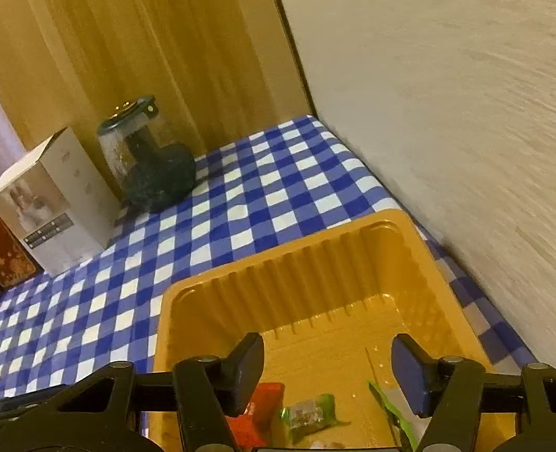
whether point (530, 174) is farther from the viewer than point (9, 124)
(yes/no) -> no
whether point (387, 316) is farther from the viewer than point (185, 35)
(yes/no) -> no
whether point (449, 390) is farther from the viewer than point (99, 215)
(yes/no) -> no
